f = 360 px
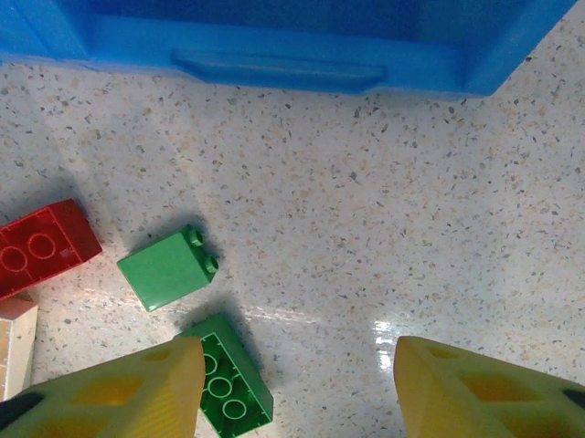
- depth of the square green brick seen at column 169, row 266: 18.0 centimeters
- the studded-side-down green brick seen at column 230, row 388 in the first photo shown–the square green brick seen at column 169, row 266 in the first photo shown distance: 7.4 centimeters
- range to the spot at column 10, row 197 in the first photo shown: 18.6 centimeters
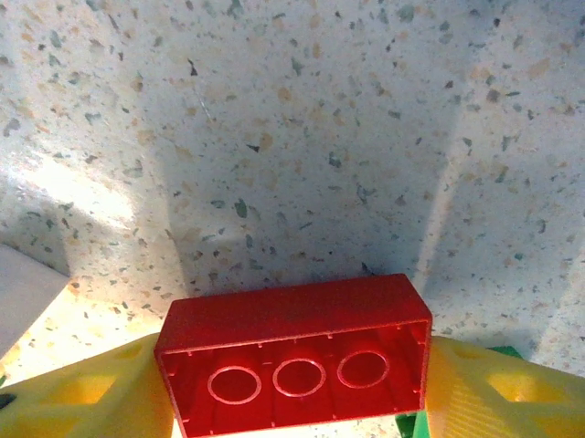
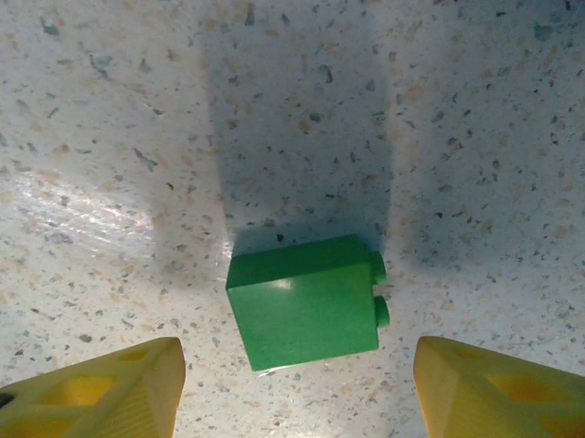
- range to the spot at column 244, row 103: 8.8 centimeters
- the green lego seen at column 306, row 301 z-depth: 9.6 centimeters
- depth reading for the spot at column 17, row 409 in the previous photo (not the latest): 5.9 centimeters
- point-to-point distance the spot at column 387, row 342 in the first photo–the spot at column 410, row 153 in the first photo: 11.0 centimeters
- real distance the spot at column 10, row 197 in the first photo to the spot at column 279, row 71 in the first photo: 15.8 centimeters
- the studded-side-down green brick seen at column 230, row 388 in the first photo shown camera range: 19.2 centimeters
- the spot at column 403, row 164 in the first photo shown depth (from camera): 18.6 centimeters
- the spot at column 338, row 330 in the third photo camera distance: 10.0 centimeters
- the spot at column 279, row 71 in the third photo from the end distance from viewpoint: 13.5 centimeters
